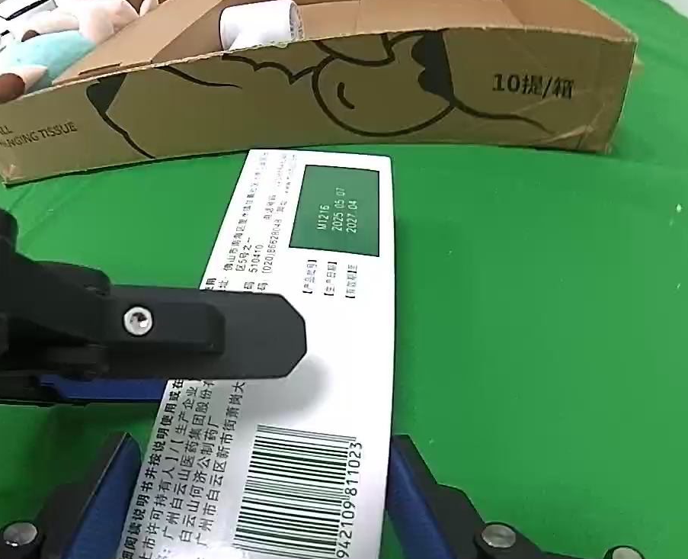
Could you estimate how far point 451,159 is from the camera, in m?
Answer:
Somewhere near 0.254 m.
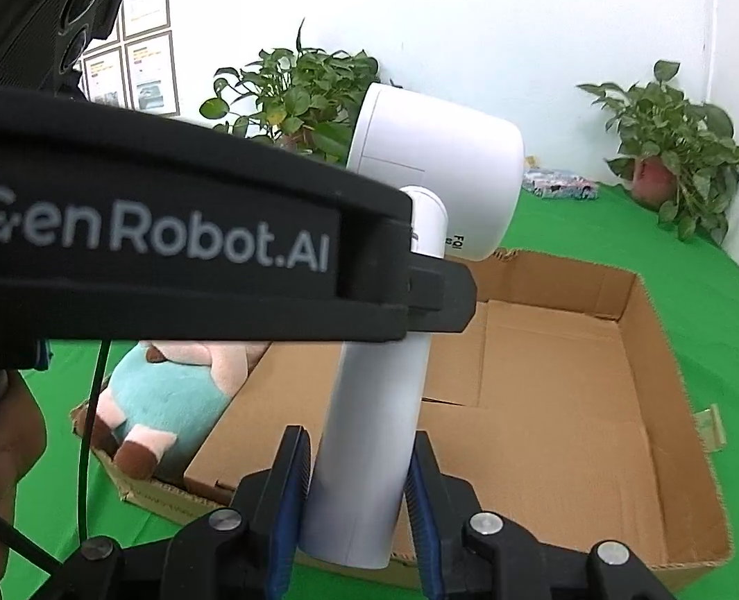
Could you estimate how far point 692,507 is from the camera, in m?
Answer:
Somewhere near 0.209 m.
